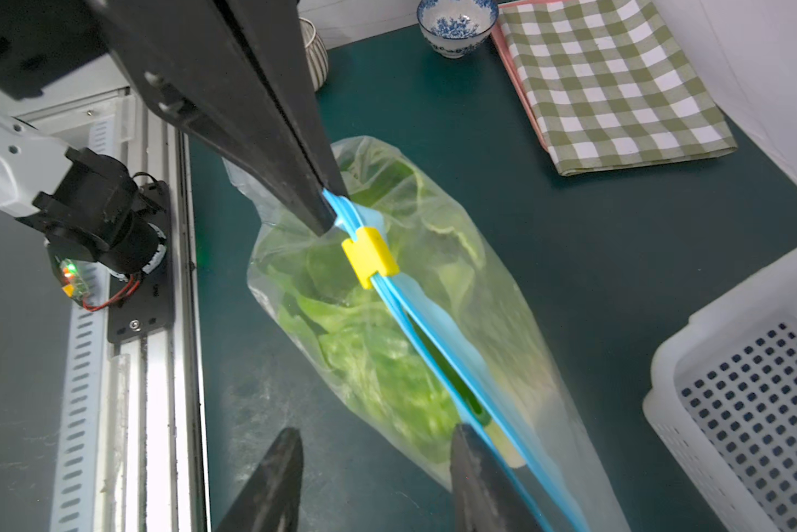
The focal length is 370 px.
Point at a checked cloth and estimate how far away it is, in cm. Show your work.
Pixel: (611, 83)
Edges: (529, 104), (686, 58)
Size in the image = √((686 − 529)² + (104 − 58)²) = 164 px
Physical size ≈ 23.6 cm
Distance = focal length × physical size / size in the image = 370 × 23.6 / 164 = 53.2 cm
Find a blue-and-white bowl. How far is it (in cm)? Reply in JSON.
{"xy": [457, 20], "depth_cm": 59.2}
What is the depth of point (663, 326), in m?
0.391
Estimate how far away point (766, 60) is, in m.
0.459
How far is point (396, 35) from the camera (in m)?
0.645
